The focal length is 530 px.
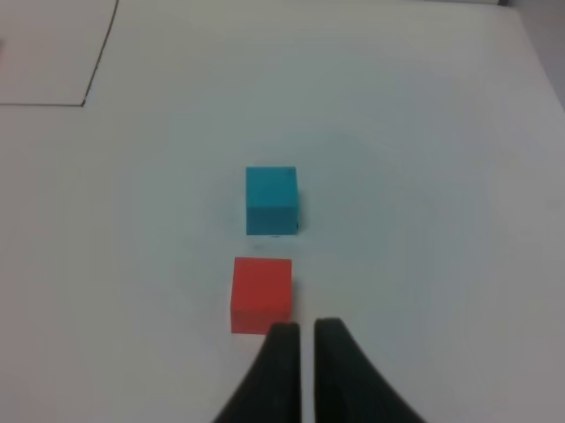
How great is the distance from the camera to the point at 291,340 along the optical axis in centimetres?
10.5

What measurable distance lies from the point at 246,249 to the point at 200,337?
84 millimetres

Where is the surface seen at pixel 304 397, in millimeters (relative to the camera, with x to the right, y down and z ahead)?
(16, 125, 365)

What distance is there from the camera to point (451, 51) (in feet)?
2.047

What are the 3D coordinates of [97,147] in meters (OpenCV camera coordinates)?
(-0.169, -0.062, 0.494)

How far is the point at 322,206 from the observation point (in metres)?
0.467

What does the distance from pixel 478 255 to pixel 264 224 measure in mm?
180

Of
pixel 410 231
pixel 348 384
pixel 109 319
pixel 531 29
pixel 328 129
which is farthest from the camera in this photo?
pixel 531 29

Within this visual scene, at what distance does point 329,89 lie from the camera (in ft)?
1.865

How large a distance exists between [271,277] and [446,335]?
0.139 m

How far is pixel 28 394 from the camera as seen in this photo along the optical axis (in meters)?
0.350

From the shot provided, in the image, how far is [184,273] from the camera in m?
0.415

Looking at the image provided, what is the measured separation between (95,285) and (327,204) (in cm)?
20.1

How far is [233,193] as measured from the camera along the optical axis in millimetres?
469

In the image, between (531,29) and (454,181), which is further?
(531,29)

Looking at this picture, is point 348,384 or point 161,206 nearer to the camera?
point 348,384

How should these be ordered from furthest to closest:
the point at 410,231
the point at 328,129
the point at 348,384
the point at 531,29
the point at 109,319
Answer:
the point at 531,29
the point at 328,129
the point at 410,231
the point at 109,319
the point at 348,384

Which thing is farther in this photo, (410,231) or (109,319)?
(410,231)

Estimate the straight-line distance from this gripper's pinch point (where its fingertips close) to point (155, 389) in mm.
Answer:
268

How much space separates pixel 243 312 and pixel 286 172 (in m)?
0.126

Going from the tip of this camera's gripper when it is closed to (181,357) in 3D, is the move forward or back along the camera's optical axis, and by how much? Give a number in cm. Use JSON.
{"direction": "forward", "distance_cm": 25.3}

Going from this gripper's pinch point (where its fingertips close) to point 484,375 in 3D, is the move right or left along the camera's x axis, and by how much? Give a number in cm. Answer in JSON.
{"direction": "right", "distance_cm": 13.8}

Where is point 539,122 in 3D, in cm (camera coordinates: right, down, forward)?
(26.6, -9.4, 55.1)

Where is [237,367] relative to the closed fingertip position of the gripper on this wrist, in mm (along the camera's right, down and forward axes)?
(-34, 75, 251)

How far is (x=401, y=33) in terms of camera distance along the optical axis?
642 mm

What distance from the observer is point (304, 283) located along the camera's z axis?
0.417m

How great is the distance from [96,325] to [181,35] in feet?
1.201
